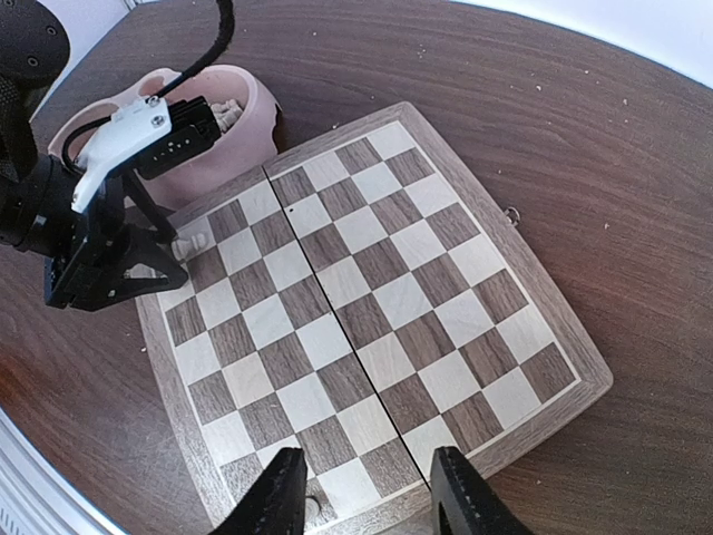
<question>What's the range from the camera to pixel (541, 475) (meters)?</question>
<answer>0.21 m</answer>
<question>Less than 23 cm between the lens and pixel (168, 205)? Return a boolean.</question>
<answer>false</answer>
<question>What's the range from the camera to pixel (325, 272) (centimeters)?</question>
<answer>26 cm</answer>
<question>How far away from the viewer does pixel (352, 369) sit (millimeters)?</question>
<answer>233 mm</answer>
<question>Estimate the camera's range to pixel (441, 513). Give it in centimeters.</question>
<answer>8 cm</answer>
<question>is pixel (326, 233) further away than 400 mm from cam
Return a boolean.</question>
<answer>false</answer>
